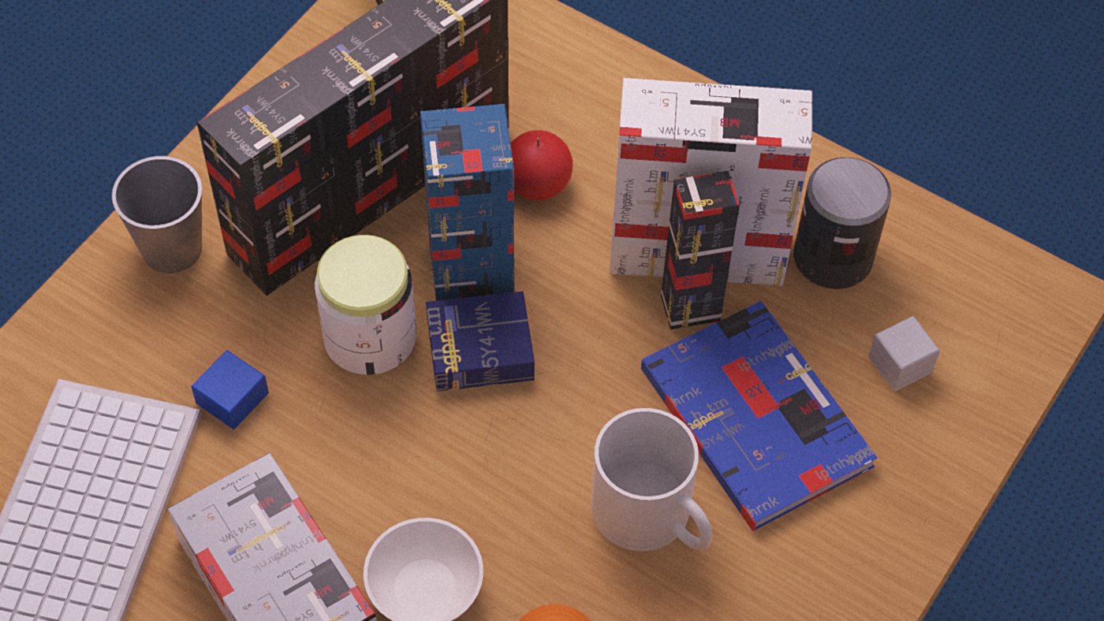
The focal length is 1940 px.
Input: What's the distance between the jar @ (366, 304) and the spot at pixel (583, 5)? I need it in meters. No need to be exact. Tell me briefly.
Output: ~1.4 meters
Input: Say the depth of the spot at pixel (66, 540). I need it in meters. No need to be exact. Tell me briefly.
Output: 1.6 meters, roughly.
Input: Report the point-to-point distance between the block @ (230, 389) and the cube @ (904, 353). I need it in meters. No need to be exact. Tell me briefly.
Output: Around 0.6 meters, point to point.
Input: i need the depth for the jar @ (366, 304)
I need it in meters. No need to be exact. Tell me briefly.
Output: 1.6 meters, roughly.
Input: Report the depth value at the block @ (230, 389). I need it in meters. No need to be exact. Tell me briefly.
Output: Somewhere near 1.7 meters.
Input: How far apart are the can @ (841, 222) and the spot at pixel (66, 540) in real space, point to point? I need it in meters. No need to be exact. Answer in a sentence.
Output: That's roughly 0.7 meters.
Input: Say which is more distant from the camera: the spot at pixel (788, 392) or the spot at pixel (583, 5). Answer in a sentence.
Output: The spot at pixel (583, 5), it's more distant.
